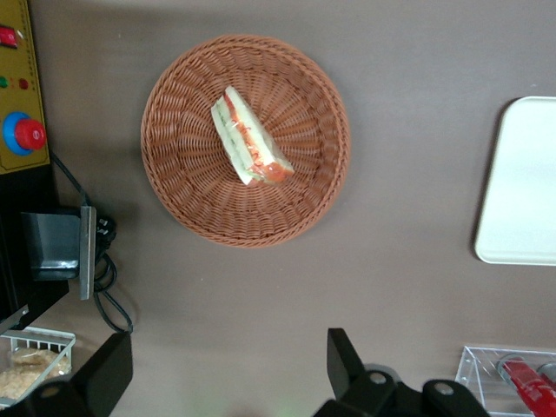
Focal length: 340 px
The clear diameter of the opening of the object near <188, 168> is 11 in.
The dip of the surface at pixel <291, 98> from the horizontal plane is 8°.
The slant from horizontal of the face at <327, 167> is 60°.
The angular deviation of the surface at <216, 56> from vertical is 35°.
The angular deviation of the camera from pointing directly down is 17°.
